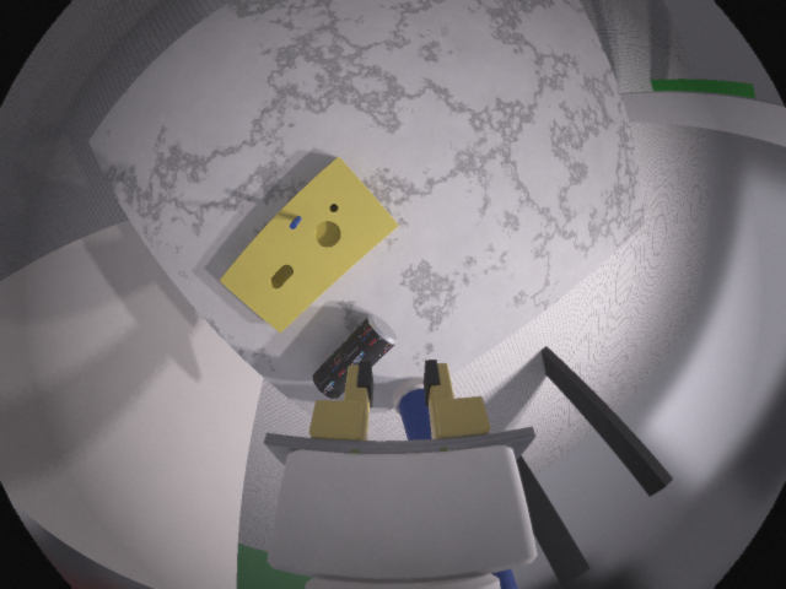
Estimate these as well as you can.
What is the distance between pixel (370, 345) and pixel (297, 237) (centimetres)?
16.0
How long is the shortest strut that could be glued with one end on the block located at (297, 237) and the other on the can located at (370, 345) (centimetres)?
6.6
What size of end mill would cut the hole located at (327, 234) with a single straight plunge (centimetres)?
3.1
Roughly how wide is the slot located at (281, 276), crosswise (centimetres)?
1.7
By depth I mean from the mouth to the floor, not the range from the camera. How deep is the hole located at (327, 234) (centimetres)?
1.3
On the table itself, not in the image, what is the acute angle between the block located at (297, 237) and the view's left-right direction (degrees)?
39
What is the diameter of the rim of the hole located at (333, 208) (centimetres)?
1.0
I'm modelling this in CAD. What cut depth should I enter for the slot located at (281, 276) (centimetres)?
2.0
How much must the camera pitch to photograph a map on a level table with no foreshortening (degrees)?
28
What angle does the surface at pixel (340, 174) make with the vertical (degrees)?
90
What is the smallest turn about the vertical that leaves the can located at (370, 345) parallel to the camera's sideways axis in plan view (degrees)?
46
